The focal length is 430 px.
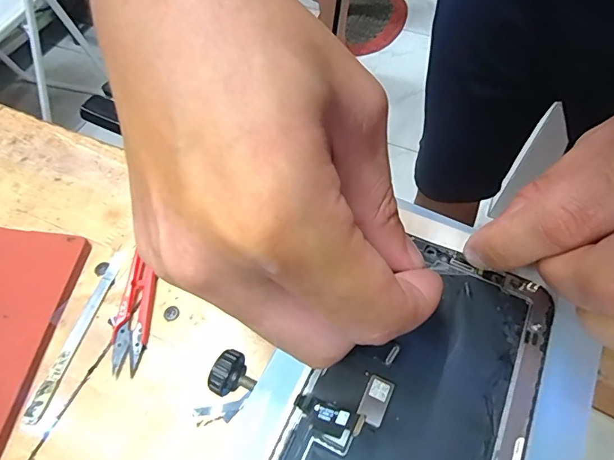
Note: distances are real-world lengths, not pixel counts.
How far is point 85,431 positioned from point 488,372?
0.251 meters

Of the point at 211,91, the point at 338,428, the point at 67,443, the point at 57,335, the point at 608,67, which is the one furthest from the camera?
the point at 608,67

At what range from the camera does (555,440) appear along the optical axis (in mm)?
142

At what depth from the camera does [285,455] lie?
0.140m

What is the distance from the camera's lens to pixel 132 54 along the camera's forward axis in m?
0.114

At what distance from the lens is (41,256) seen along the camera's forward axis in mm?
335

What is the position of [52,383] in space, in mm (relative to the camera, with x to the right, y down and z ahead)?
(-171, 103, 286)

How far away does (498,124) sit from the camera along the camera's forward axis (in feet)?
1.508

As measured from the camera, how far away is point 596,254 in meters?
0.122

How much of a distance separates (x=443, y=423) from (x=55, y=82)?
1608 millimetres

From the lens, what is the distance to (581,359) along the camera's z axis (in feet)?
0.512

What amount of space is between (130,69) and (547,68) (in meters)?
0.431

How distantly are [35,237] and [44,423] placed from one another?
0.487 ft

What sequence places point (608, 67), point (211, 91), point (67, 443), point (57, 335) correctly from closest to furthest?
point (211, 91) → point (67, 443) → point (57, 335) → point (608, 67)

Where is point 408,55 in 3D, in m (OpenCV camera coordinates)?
(0.364, -0.625, 1.521)

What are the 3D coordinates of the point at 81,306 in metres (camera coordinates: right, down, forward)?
(-0.169, 0.057, 0.318)

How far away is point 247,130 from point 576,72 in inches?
16.80

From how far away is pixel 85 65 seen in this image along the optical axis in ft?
4.850

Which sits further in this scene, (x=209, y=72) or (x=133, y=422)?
(x=133, y=422)

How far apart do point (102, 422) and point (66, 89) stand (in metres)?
1.444

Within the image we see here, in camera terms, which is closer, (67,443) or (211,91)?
(211,91)

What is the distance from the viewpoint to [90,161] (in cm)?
39.2
